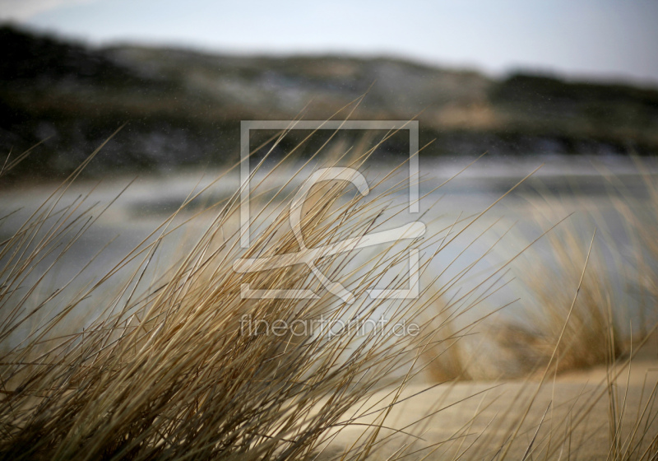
depth of the clump of grass at 555,309
(in meters) Answer: It's about 2.73 m away.
